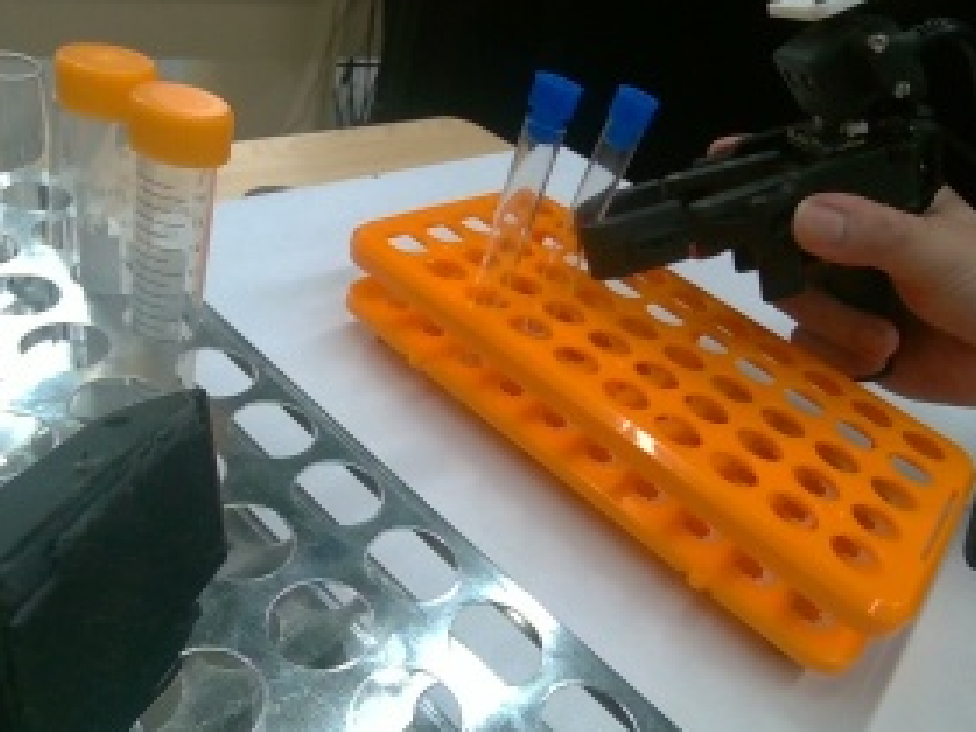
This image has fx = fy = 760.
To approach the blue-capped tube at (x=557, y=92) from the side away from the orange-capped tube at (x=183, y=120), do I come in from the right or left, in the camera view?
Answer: Right.
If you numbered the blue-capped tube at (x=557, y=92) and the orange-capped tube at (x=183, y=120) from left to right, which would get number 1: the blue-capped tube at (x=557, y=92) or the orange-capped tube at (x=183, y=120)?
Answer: The orange-capped tube.
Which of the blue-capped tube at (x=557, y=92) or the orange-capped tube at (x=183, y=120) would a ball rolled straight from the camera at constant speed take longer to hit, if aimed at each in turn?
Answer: The blue-capped tube.
